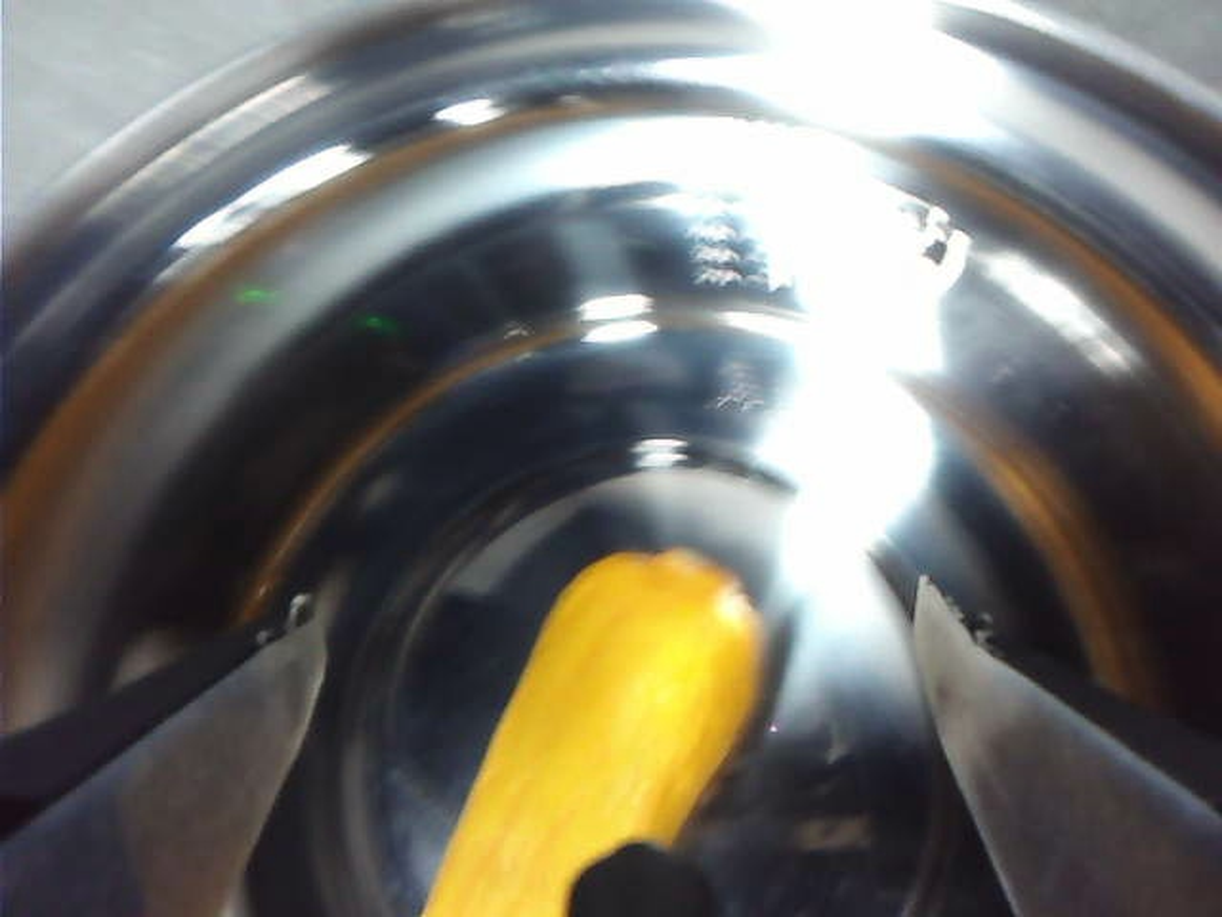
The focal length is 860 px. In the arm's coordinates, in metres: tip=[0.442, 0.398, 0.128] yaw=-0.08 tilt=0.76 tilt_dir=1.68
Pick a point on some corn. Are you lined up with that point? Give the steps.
Corn: at (611, 736)
Where the gripper would land if lowered straight down: (645, 644)
Error right in the picture ≈ -0.006 m
Error up in the picture ≈ -0.016 m
Picture right, in the arm's axes = (cos(yaw), sin(yaw)) = (cos(-0.08), sin(-0.08)) = (0.997, -0.080)
Picture up, in the arm's axes = (-sin(yaw), cos(yaw)) = (0.080, 0.997)
Move = error right × picture right + error up × picture up = -0.006 × (0.997, -0.080) + (-0.016) × (0.080, 0.997) = (-0.007, -0.015) m
New position = tip + move = (0.442, 0.398) + (-0.007, -0.015) = (0.435, 0.383) m
Length of the move = √((-0.007)² + (-0.015)²) = 0.017 m
Lined up (within 0.02 m)? 0.017 < 0.02, so yes
